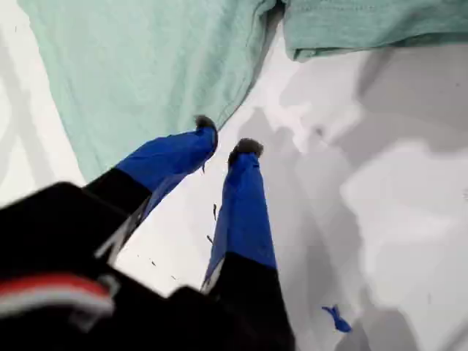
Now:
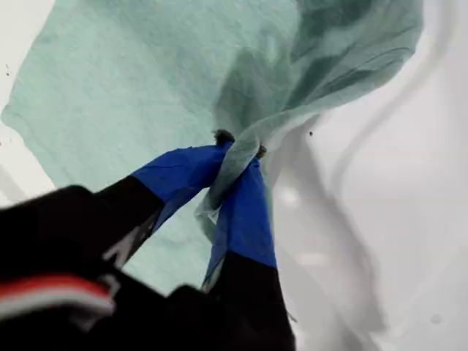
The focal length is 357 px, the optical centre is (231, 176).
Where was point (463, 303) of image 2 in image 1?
out of view
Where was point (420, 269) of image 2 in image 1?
out of view
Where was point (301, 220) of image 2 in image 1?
[302, 88]
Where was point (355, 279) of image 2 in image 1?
[365, 184]
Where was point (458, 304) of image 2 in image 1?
out of view
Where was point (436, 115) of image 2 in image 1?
out of view
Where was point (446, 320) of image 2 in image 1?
out of view
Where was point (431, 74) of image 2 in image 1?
out of view
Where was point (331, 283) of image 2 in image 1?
[328, 189]
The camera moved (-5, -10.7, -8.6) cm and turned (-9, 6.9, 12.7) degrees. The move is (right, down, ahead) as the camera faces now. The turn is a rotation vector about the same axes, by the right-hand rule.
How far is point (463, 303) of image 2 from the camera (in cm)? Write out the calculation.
In image 1: out of view, so can't triangulate
Depth ≈ 23.8 cm
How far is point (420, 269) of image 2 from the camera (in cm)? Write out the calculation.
In image 1: out of view, so can't triangulate
Depth ≈ 24.0 cm
